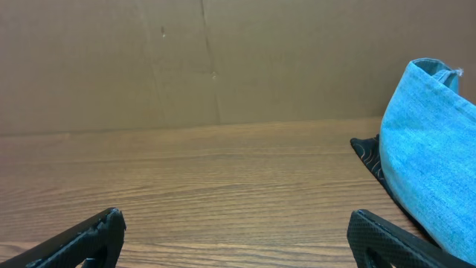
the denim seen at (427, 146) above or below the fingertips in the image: above
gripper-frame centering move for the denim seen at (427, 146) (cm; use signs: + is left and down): (-26.0, 8.1)
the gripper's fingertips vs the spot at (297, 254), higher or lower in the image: higher
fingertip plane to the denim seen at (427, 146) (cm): 22.0
